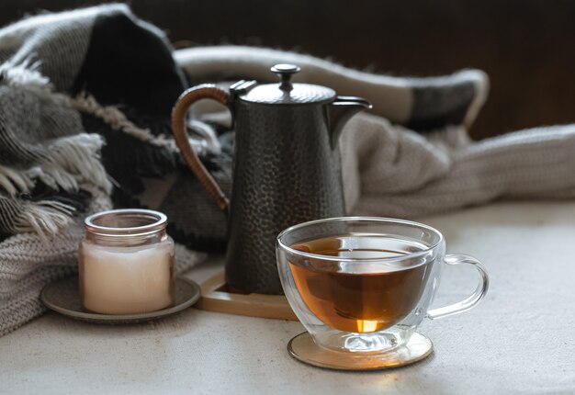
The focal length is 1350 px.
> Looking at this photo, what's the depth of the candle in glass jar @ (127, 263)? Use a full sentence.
Seen from the camera, the candle in glass jar @ (127, 263) lies at a depth of 1024 mm.
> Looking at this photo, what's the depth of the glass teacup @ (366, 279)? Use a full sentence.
Seen from the camera, the glass teacup @ (366, 279) lies at a depth of 937 mm.
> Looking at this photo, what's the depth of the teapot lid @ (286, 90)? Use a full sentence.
Seen from the camera, the teapot lid @ (286, 90) lies at a depth of 1064 mm.
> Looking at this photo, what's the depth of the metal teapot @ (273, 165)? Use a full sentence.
Seen from the camera, the metal teapot @ (273, 165) lies at a depth of 1058 mm.
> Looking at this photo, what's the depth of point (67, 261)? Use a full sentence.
Seen from the camera, point (67, 261) lies at a depth of 1080 mm.
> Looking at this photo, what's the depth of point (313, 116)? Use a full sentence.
Seen from the camera, point (313, 116) lies at a depth of 1058 mm.
